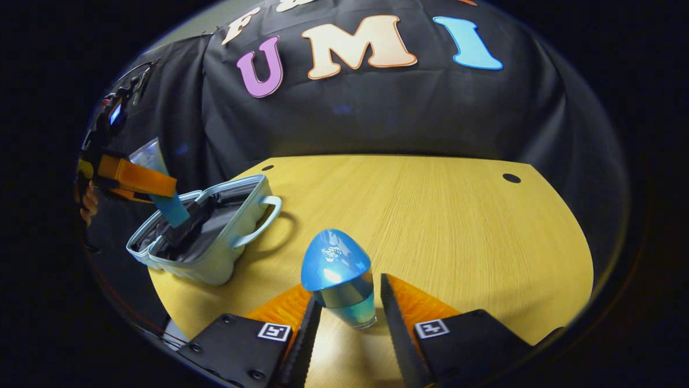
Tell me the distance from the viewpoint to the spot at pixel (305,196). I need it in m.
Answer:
0.448 metres.
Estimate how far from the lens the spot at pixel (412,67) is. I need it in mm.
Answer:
404 millimetres.
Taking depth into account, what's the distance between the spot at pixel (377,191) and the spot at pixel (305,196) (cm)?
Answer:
17.4 centimetres.
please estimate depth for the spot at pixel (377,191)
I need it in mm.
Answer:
411 millimetres.
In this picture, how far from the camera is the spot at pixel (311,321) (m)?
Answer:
0.079 metres.
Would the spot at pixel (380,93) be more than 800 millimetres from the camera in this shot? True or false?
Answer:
False.
